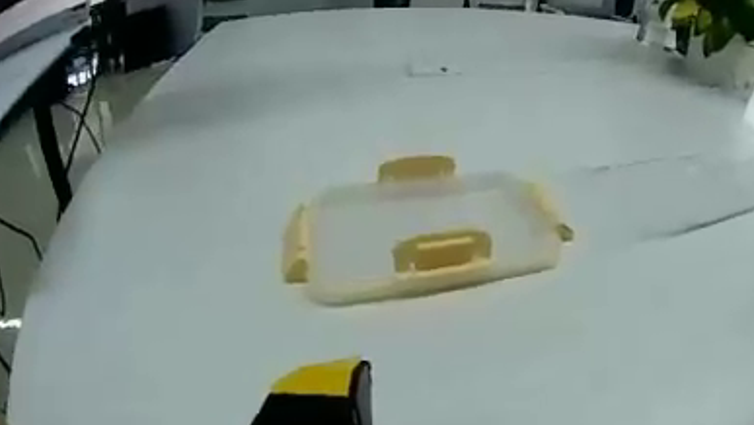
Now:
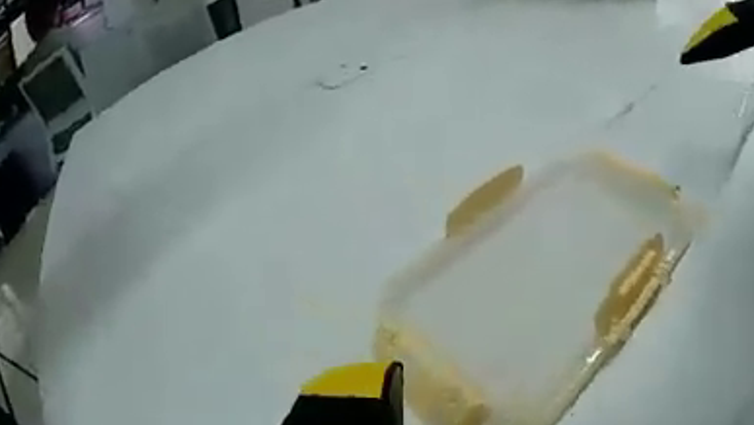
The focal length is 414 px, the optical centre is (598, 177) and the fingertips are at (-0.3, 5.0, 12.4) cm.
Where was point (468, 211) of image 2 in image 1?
[397, 171]
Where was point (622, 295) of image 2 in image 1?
[421, 249]
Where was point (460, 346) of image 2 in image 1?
[330, 240]
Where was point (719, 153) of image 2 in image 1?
[649, 229]
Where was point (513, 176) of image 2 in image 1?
[441, 163]
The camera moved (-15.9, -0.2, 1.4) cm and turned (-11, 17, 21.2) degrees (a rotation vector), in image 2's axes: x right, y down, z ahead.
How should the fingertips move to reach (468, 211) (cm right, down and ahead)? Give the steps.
In image 1: (397, 171)
Lens distortion: too large to triangulate
Estimated depth ≈ 21.7 cm
Right of the camera ≈ -7.1 cm
Down from the camera ≈ 1.8 cm
From the fingertips = (right, down, depth) - fingertips = (-7.1, 1.8, 21.7) - (-0.3, 5.0, 12.4) = (-6.8, -3.2, 9.3) cm
Between the fingers? no
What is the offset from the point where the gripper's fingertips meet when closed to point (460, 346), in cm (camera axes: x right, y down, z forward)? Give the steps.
In image 1: (330, 240)
Lens distortion: too large to triangulate
Estimated depth ≈ 17.8 cm
Right of the camera ≈ -6.6 cm
Down from the camera ≈ 8.0 cm
From the fingertips = (right, down, depth) - fingertips = (-6.6, 8.0, 17.8) - (-0.3, 5.0, 12.4) = (-6.3, 3.0, 5.4) cm
Between the fingers? no
